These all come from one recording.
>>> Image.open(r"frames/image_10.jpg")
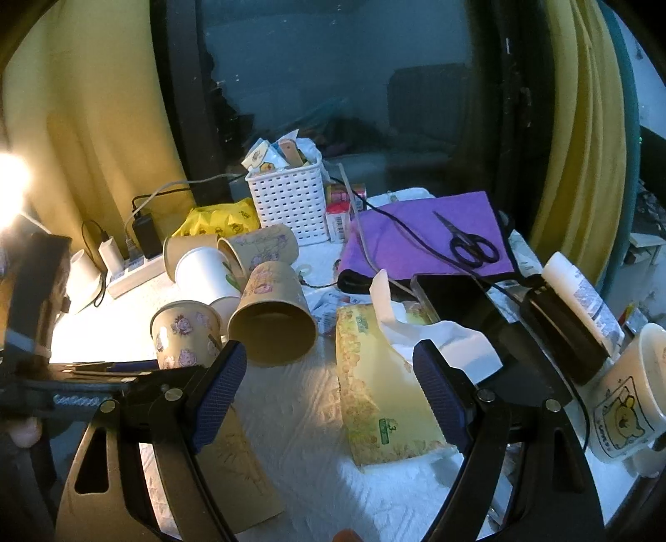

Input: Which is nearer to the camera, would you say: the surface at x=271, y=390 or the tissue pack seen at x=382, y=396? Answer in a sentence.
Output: Out of the surface at x=271, y=390 and the tissue pack seen at x=382, y=396, closest to the camera is the tissue pack seen at x=382, y=396.
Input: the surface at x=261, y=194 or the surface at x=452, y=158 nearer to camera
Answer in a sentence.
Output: Of the surface at x=261, y=194 and the surface at x=452, y=158, the lower depth value goes to the surface at x=261, y=194.
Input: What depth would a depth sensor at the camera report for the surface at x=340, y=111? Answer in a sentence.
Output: Along the camera's viewing axis, the surface at x=340, y=111 is 46.9 cm out.
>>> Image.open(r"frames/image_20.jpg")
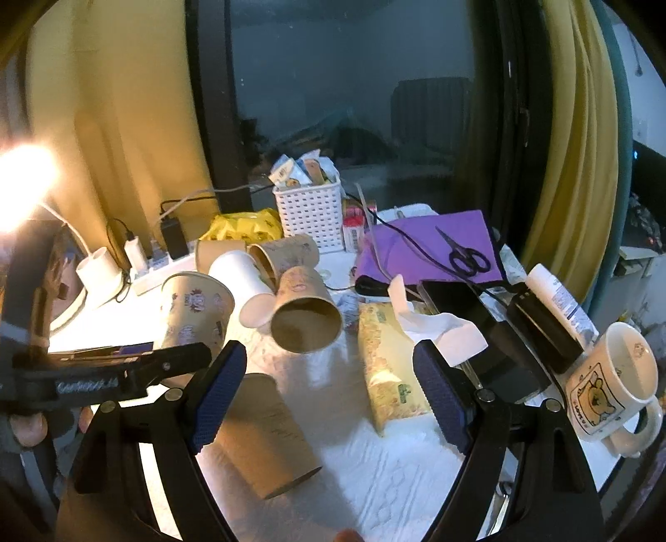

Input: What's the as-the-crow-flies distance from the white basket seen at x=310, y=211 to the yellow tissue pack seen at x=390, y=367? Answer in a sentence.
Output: A string stretched from the white basket seen at x=310, y=211 to the yellow tissue pack seen at x=390, y=367 would measure 26.5 cm.
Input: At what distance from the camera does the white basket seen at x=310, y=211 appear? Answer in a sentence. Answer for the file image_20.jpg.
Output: As far as I can tell, the white basket seen at x=310, y=211 is 37.8 cm from the camera.
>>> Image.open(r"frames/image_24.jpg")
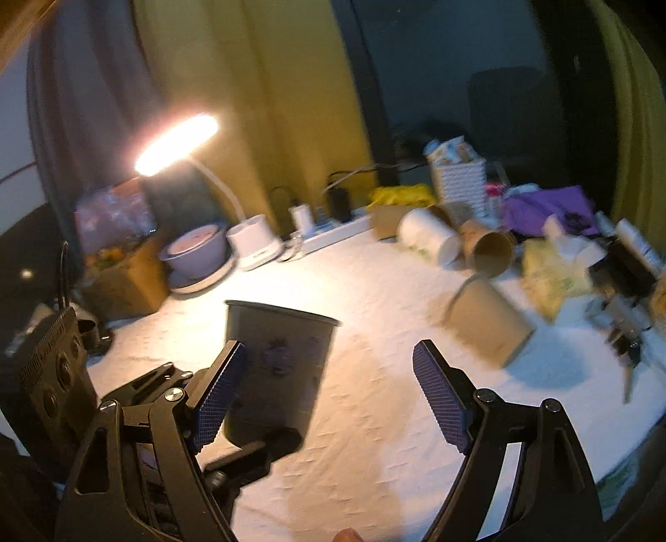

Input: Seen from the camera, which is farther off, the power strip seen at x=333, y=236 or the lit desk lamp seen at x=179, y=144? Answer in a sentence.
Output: In this photo, of the power strip seen at x=333, y=236 and the lit desk lamp seen at x=179, y=144, the more distant one is the power strip.
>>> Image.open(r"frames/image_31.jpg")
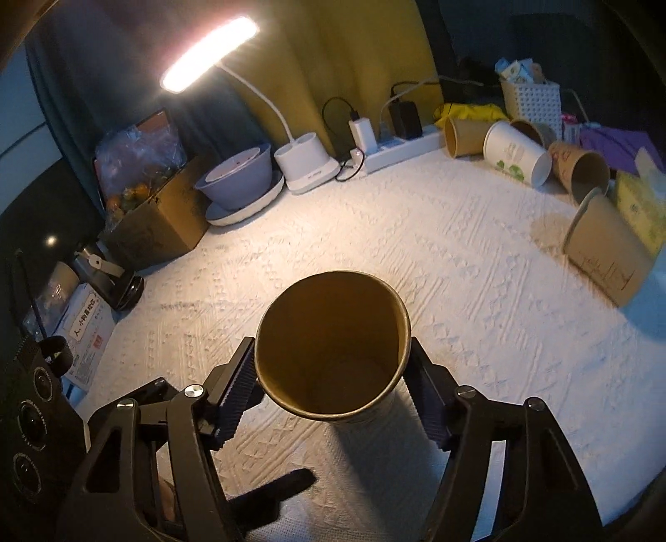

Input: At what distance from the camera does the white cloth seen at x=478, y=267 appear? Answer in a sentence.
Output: As far as I can tell, the white cloth seen at x=478, y=267 is 20.5 cm from the camera.
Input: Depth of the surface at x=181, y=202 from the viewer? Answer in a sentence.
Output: The camera sees the surface at x=181, y=202 at a depth of 41.4 cm.
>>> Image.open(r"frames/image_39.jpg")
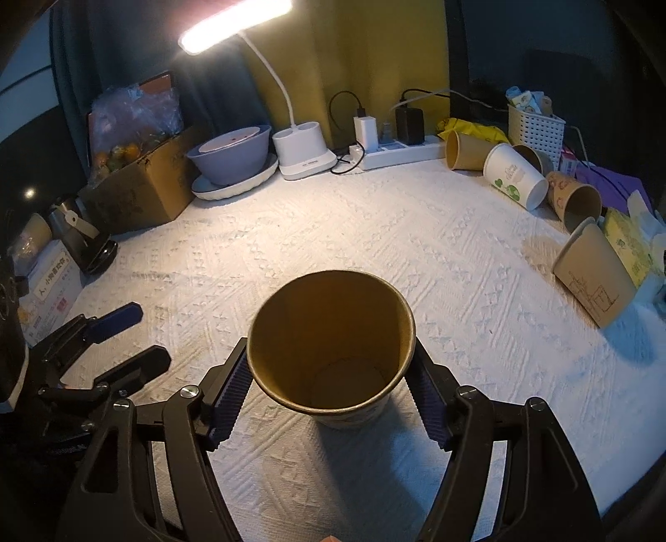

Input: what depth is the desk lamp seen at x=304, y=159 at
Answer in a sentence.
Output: The desk lamp seen at x=304, y=159 appears at a camera distance of 44.1 cm.
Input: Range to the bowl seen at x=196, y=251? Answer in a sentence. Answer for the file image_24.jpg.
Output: The photo places the bowl seen at x=196, y=251 at a depth of 45.8 cm.
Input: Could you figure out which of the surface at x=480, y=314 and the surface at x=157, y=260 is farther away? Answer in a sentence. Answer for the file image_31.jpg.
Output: Between the surface at x=480, y=314 and the surface at x=157, y=260, the one lying at greater depth is the surface at x=157, y=260.
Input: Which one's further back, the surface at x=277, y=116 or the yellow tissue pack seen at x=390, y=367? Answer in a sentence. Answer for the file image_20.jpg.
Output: From the camera's viewpoint, the farther of the surface at x=277, y=116 and the yellow tissue pack seen at x=390, y=367 is the surface at x=277, y=116.
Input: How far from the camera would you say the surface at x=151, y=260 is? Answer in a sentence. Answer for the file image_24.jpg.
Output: As far as I can tell, the surface at x=151, y=260 is 46.8 cm from the camera.
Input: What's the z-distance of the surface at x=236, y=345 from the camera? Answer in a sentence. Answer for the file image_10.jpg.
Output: In camera coordinates, the surface at x=236, y=345 has a depth of 10.9 cm.
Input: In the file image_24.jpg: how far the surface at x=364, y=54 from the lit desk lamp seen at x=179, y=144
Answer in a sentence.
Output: A string stretched from the surface at x=364, y=54 to the lit desk lamp seen at x=179, y=144 would measure 42.3 cm.
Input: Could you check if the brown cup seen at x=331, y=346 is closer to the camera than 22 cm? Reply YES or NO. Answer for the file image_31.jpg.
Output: YES
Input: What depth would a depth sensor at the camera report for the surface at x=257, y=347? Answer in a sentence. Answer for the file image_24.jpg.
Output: The distance between the lens and the surface at x=257, y=347 is 11.5 cm.
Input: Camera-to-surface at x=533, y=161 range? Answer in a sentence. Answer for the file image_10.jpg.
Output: Along the camera's viewing axis, the surface at x=533, y=161 is 52.2 cm out.
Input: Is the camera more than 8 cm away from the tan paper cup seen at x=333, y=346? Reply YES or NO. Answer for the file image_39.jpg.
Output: YES
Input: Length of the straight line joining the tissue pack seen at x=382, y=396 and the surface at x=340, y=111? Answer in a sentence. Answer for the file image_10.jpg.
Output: A string stretched from the tissue pack seen at x=382, y=396 to the surface at x=340, y=111 would measure 53.2 cm.
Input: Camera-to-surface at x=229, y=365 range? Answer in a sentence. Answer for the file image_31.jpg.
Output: As far as I can tell, the surface at x=229, y=365 is 9.2 cm from the camera.
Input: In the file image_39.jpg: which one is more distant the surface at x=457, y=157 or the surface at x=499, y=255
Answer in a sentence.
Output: Out of the surface at x=457, y=157 and the surface at x=499, y=255, the one further from the camera is the surface at x=457, y=157.
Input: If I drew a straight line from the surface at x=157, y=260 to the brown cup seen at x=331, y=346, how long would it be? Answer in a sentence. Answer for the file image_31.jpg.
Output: The straight-line distance between the surface at x=157, y=260 and the brown cup seen at x=331, y=346 is 48.4 cm.
